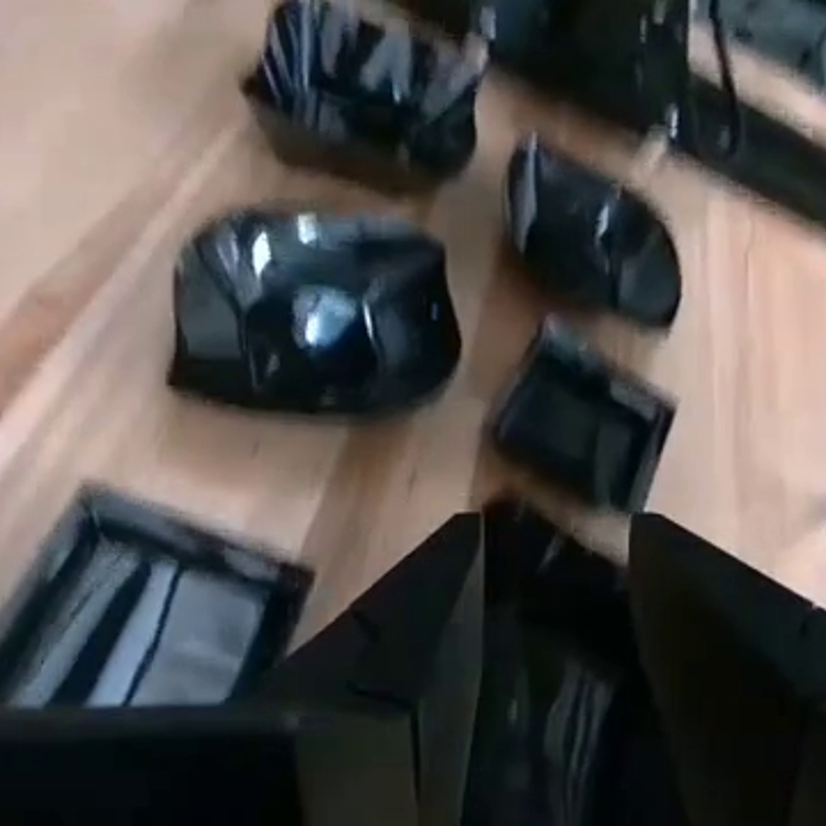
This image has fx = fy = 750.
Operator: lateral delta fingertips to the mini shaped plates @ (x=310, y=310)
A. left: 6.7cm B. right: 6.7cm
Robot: A. left: 6.7cm
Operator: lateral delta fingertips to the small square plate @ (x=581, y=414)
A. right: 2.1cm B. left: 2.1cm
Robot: A. right: 2.1cm
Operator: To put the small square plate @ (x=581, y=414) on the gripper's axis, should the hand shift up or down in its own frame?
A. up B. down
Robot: B. down
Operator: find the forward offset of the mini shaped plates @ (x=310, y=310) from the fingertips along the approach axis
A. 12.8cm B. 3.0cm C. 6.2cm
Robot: A. 12.8cm
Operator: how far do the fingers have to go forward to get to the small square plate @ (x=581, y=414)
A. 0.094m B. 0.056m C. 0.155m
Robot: C. 0.155m
